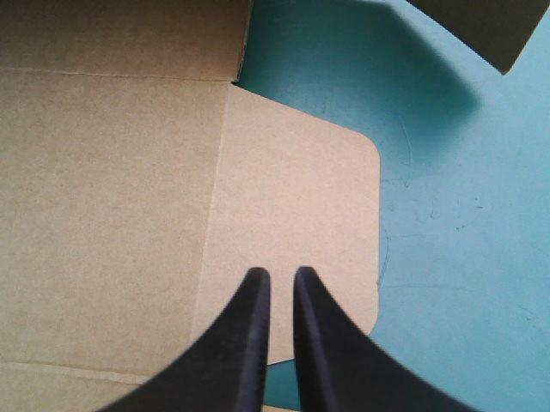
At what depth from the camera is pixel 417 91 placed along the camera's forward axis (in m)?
0.278

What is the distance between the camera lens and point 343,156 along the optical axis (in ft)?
0.853

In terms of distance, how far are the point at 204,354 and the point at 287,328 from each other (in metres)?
0.155

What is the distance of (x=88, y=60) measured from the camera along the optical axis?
28.5cm

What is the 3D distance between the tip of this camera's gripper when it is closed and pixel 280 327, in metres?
0.110

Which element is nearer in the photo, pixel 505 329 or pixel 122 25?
pixel 505 329

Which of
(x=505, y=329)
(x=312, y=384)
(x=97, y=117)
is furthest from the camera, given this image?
(x=97, y=117)

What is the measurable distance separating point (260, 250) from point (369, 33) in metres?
0.169

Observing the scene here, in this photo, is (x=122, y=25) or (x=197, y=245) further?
(x=122, y=25)

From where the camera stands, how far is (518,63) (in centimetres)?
28.4

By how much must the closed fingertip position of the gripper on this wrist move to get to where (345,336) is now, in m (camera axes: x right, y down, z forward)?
(0.013, -0.003, -0.039)

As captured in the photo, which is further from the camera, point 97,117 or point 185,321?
point 97,117

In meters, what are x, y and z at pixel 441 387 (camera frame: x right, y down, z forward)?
(0.083, 0.101, 0.214)

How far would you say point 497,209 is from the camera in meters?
0.247

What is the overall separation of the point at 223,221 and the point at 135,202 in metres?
0.053

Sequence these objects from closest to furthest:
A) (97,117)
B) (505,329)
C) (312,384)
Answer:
(312,384) → (505,329) → (97,117)

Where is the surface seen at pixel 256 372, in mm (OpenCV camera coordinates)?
(-3, 33, 75)

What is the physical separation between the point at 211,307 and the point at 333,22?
8.19 inches

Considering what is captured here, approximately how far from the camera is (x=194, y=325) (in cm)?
22.4

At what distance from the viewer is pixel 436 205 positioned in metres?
0.249

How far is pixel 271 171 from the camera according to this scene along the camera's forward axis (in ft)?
0.844

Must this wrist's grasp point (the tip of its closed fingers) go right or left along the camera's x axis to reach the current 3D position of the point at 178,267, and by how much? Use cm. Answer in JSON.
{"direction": "left", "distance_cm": 5.4}

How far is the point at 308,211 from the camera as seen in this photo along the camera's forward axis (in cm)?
24.7

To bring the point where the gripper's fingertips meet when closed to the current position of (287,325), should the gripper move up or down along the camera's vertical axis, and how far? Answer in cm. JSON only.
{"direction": "down", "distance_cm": 4.2}

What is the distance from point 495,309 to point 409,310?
0.148ft

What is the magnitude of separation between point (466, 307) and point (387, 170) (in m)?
0.087

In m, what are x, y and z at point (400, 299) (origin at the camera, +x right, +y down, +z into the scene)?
(0.068, 0.061, 0.230)
